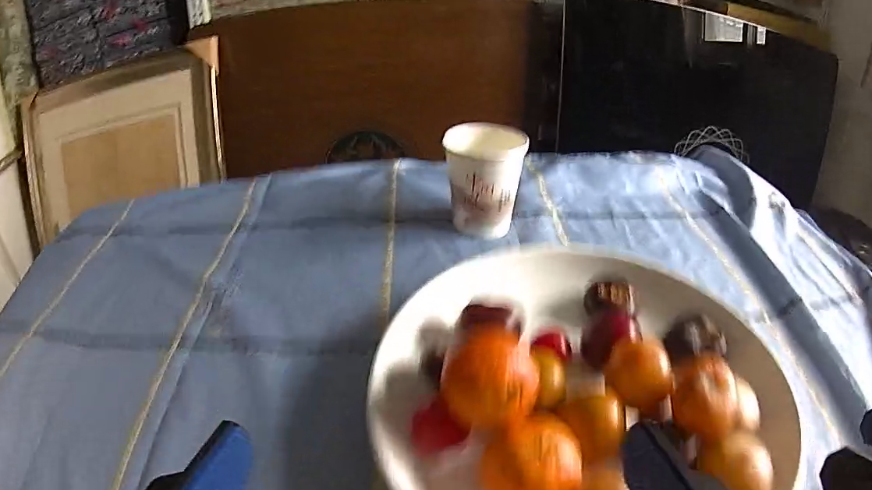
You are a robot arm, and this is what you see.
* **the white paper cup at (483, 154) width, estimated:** 6.0 cm
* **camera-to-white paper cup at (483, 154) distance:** 37.3 cm
